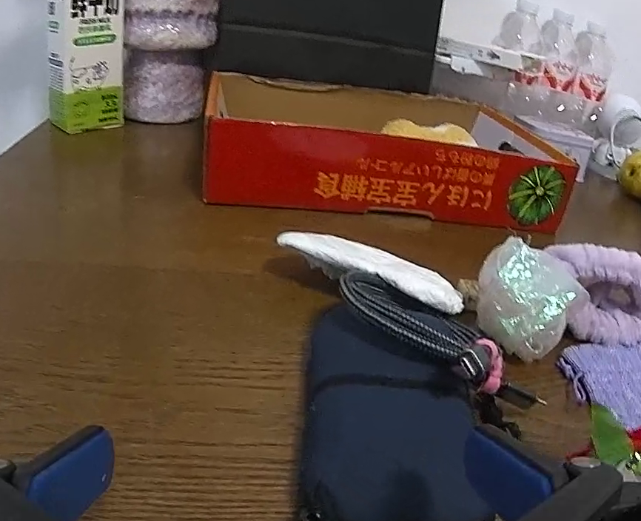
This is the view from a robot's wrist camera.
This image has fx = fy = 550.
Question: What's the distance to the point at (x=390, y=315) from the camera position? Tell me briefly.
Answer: In this image, the depth of the point at (x=390, y=315) is roughly 23.8 cm.

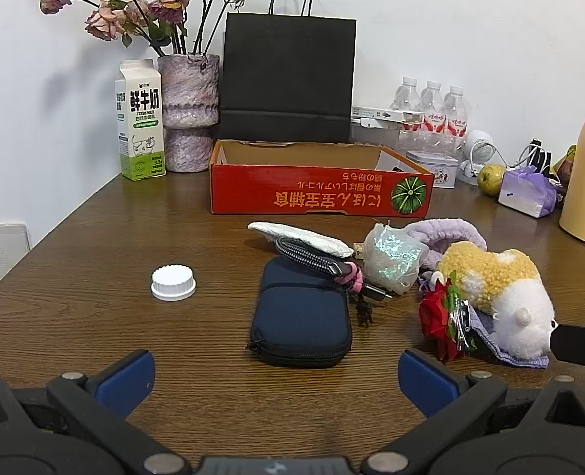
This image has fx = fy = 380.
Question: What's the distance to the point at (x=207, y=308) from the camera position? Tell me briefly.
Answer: In this image, the depth of the point at (x=207, y=308) is roughly 31.6 cm.

